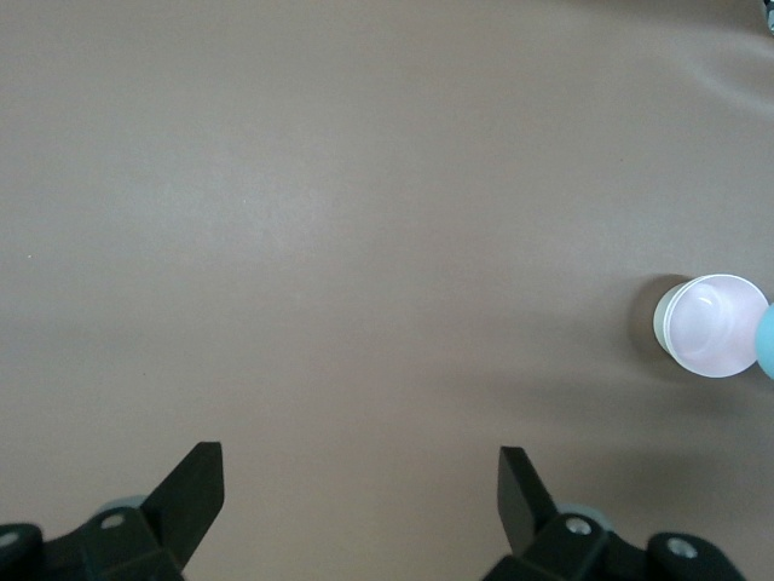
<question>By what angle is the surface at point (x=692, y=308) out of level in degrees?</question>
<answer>8</answer>
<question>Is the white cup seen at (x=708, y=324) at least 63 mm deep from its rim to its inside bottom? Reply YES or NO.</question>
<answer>NO.</answer>
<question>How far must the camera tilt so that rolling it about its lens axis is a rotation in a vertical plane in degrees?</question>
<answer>87</answer>
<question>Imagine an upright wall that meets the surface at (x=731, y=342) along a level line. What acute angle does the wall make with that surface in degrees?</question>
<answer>63</answer>
